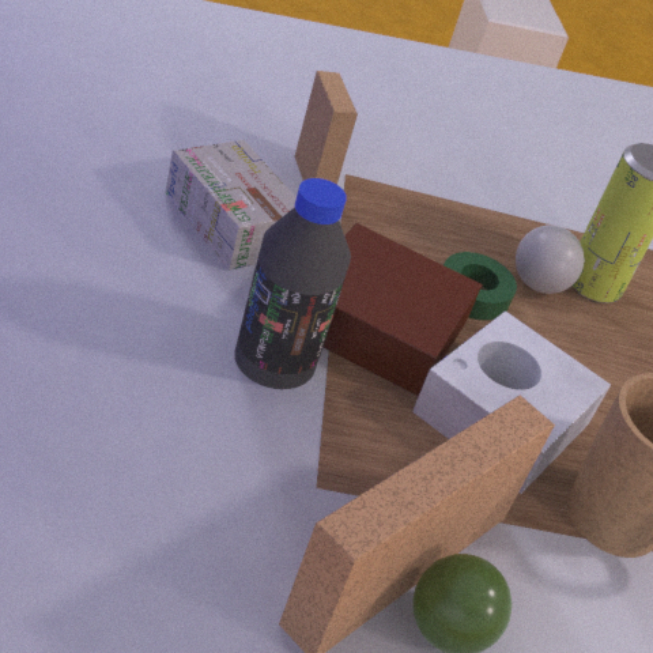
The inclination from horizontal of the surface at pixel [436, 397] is 90 deg.
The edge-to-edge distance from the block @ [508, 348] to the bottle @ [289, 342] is 7 cm.
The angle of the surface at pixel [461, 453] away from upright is 90 deg.
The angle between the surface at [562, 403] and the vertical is 90 deg.
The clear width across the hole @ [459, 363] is 1 cm.
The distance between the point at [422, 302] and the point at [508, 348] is 7 cm.
